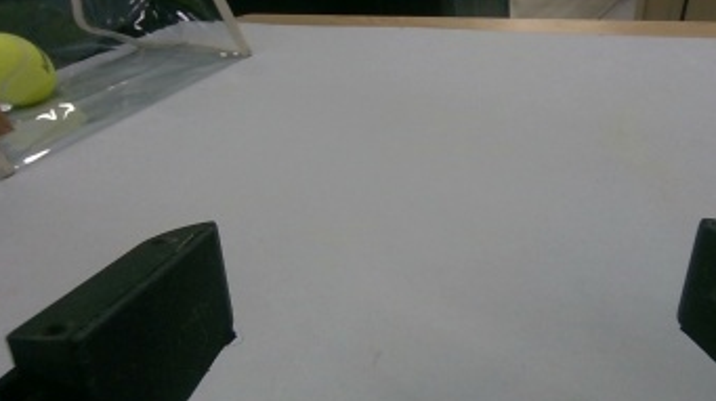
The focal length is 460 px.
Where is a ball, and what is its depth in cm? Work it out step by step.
Location: (11, 66)
Edge pixels: (16, 36), (16, 103)
Span in the image = 103 - 36 = 67 px
Real span ≈ 6.9 cm
Depth = focal length · real span / span in the image = 460 · 6.9 / 67 = 47.4 cm
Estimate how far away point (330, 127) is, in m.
0.316
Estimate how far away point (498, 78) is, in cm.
33.5
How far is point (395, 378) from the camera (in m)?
0.163
